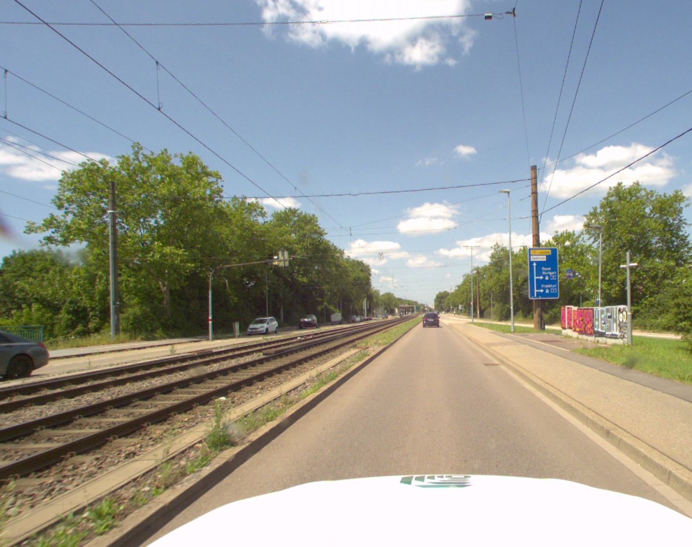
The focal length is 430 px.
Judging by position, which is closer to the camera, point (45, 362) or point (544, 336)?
point (45, 362)

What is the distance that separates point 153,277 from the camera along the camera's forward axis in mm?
38416

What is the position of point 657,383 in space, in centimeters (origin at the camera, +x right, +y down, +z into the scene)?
(532, 183, 646)

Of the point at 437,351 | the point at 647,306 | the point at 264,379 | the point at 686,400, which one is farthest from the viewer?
the point at 647,306

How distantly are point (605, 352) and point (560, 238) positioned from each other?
4526 cm

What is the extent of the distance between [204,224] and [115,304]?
9.33m

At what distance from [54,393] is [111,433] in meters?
4.36

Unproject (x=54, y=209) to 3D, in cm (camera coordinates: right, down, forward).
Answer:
(-1955, -412, 3516)

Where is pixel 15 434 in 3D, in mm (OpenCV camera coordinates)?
(-4343, 2182, 6702)

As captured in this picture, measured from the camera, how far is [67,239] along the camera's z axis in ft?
110

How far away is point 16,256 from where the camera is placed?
240 feet

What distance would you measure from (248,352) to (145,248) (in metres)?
20.6

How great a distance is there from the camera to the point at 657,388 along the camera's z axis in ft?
19.8

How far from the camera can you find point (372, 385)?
902cm

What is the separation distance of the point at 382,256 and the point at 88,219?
75.7 ft

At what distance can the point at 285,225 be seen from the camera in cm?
7322

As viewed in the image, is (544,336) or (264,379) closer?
(264,379)

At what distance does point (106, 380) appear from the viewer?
1099 cm

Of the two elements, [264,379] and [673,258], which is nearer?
[264,379]

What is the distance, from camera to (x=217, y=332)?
149 ft

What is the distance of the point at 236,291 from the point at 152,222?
14.7 metres

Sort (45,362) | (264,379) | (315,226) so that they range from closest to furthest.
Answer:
1. (264,379)
2. (45,362)
3. (315,226)

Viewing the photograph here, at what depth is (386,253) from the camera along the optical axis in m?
30.3
